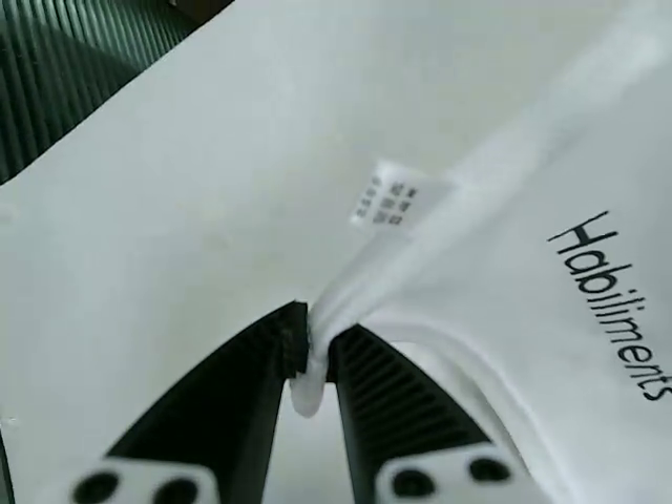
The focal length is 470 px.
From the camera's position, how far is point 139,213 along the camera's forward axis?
0.384 meters

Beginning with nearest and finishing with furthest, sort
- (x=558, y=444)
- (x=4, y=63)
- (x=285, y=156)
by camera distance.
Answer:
(x=558, y=444)
(x=285, y=156)
(x=4, y=63)

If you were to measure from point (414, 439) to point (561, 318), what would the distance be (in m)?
0.199

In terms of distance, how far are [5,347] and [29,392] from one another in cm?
5.5

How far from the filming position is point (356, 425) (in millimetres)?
91

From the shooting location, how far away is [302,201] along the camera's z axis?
12.66 inches

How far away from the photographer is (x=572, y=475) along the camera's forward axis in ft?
0.802

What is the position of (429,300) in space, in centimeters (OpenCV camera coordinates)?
(5.4, 2.8, 27.3)

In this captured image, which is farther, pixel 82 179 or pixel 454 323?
pixel 82 179

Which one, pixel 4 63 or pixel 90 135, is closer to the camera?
pixel 90 135

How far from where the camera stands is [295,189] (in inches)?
12.78

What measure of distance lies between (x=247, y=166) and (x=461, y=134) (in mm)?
152

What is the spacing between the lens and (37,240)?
0.436 m

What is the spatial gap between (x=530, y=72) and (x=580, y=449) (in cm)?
20.4

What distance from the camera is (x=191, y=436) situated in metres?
0.085

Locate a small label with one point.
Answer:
[387, 198]

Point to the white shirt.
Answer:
(504, 264)

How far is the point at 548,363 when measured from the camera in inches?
10.07

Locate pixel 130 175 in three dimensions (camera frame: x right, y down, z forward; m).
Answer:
(-0.168, -0.062, 0.390)
